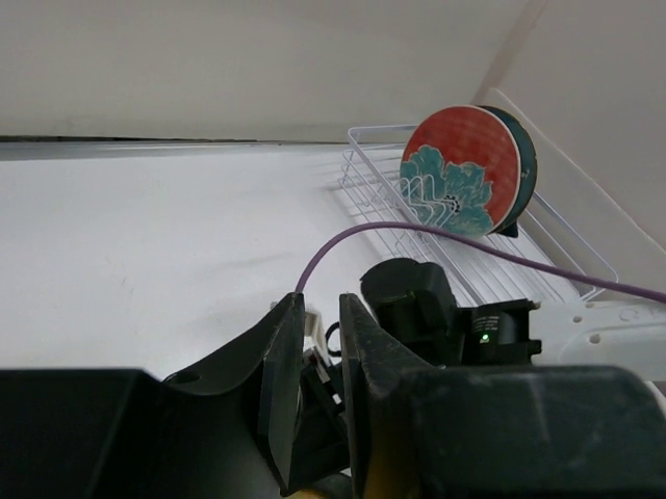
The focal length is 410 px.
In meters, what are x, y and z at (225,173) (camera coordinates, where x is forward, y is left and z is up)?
(0.648, 0.176, 0.131)

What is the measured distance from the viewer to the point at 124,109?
1.931ft

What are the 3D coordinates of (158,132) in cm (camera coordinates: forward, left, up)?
(64.2, 28.1, 19.5)

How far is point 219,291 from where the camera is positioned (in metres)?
0.511

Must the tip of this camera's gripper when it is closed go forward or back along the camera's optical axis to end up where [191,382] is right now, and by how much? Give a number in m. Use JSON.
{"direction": "back", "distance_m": 0.080}

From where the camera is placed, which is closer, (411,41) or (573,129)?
(411,41)

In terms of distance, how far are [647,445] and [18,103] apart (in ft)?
2.252

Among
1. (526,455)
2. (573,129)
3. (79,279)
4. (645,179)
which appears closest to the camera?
(526,455)

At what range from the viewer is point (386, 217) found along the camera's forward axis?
0.718 metres

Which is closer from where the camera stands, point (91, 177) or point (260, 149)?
point (91, 177)

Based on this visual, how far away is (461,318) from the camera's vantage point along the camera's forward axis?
1.231ft

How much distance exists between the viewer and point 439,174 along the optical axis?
68.5cm

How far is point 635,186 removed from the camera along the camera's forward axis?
718mm

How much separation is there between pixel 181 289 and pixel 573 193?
0.751 m

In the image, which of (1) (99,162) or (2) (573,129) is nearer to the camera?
(1) (99,162)

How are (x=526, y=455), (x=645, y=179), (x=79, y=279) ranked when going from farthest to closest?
(x=645, y=179) > (x=79, y=279) > (x=526, y=455)

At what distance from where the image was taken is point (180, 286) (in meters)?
0.496

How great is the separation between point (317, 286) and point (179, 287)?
18.2 cm

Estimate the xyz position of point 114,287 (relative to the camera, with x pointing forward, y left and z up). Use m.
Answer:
(0.466, 0.255, -0.037)

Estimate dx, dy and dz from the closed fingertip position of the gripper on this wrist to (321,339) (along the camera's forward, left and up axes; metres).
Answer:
(0.240, 0.008, -0.064)

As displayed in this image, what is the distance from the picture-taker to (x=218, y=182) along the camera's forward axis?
0.629 m

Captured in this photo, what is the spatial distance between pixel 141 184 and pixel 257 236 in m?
0.179

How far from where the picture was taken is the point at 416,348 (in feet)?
1.175

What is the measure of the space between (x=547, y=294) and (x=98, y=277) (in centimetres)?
72.3

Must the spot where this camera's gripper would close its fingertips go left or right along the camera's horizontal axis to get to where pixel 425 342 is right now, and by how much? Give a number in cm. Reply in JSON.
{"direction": "right", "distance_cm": 8.3}

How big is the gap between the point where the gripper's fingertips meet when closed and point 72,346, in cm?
37.8

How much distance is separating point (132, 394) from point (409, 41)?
819 mm
